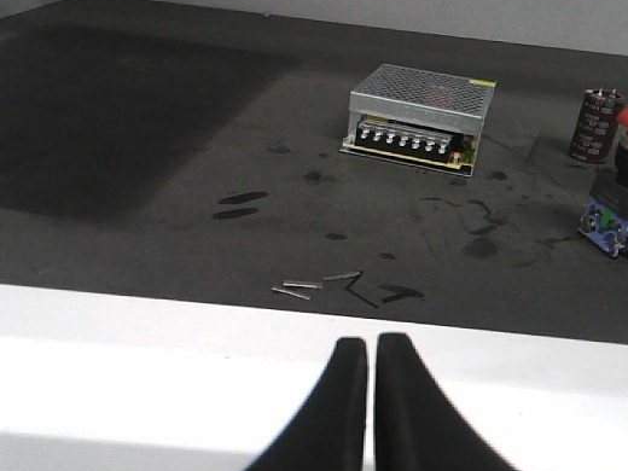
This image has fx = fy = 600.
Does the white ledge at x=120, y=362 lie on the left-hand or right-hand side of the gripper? To line up with the white ledge at x=120, y=362, the gripper must shift left.
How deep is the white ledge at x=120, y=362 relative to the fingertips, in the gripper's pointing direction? The approach-axis offset between the TCP and the white ledge at x=120, y=362 is 6.8 cm.
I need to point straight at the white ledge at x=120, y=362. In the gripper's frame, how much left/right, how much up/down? To line the gripper up with the white ledge at x=120, y=362 in its own frame, it should move 8.1 cm left and 4.2 cm down.
